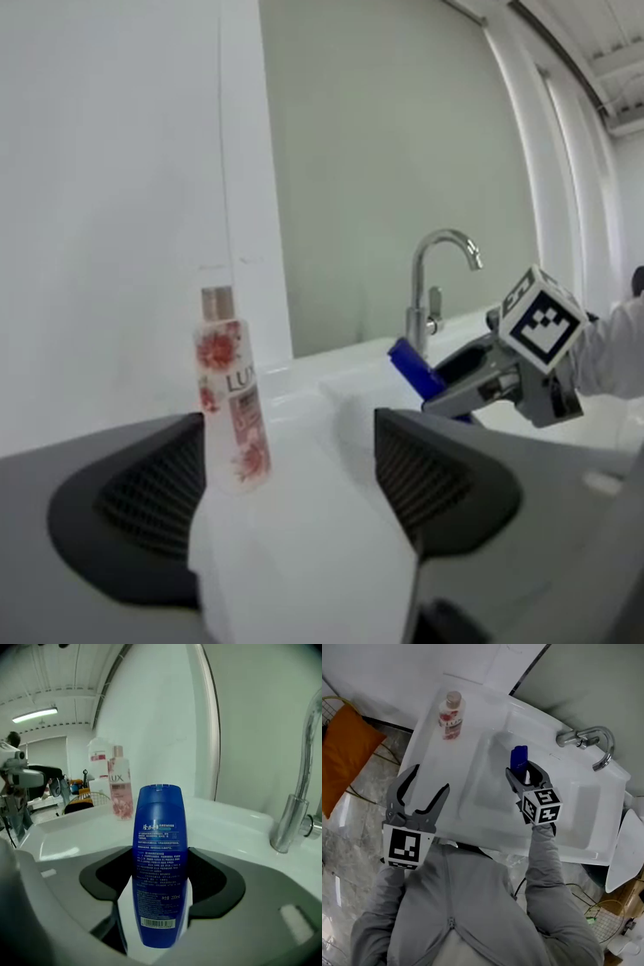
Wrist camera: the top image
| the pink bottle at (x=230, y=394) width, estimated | 0.056 m. |
